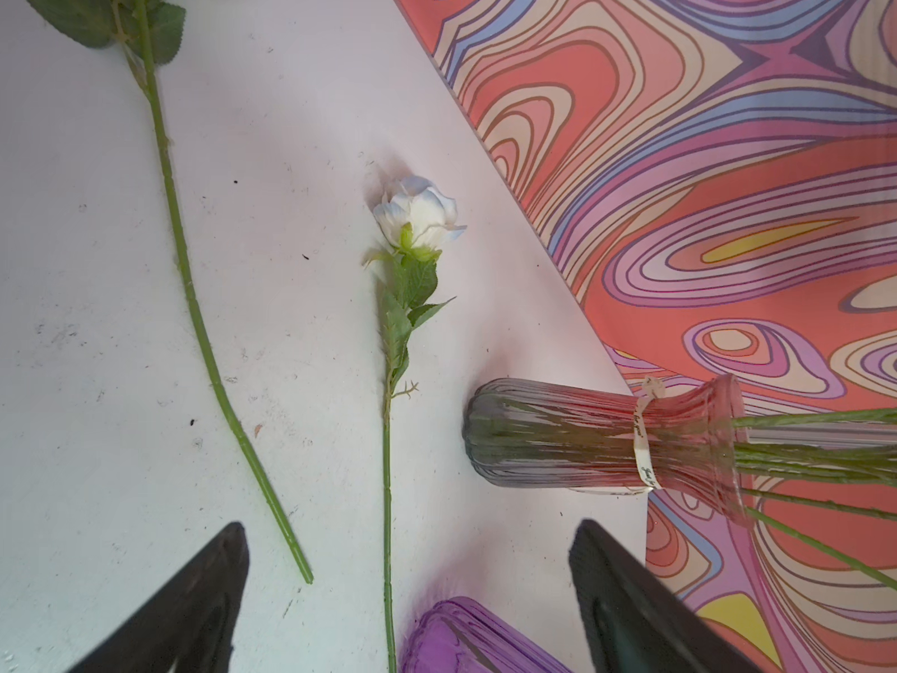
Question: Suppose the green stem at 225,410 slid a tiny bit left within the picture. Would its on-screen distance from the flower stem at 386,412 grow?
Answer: yes

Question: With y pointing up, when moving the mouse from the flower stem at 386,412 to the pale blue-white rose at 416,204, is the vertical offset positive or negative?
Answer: positive

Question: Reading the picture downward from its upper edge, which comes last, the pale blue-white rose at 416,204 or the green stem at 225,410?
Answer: the green stem

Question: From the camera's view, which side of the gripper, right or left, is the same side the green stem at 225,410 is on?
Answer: left

